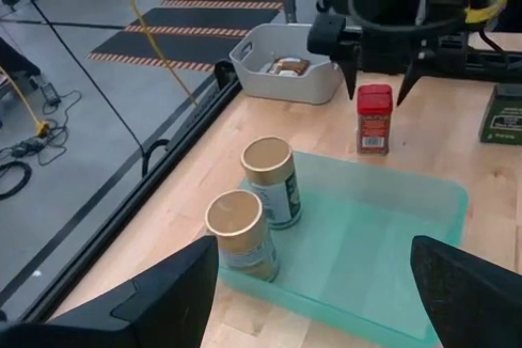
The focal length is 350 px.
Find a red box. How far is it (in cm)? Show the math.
Location: (374, 115)
Edges: (374, 83), (374, 153)
Size in the image = 153 − 83 = 70 px
Actual size ≈ 9.9 cm
Distance = focal length × actual size / size in the image = 350 × 9.9 / 70 = 49.5 cm
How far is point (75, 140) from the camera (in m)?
2.14
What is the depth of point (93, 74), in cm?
269.9
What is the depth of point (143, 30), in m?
3.10
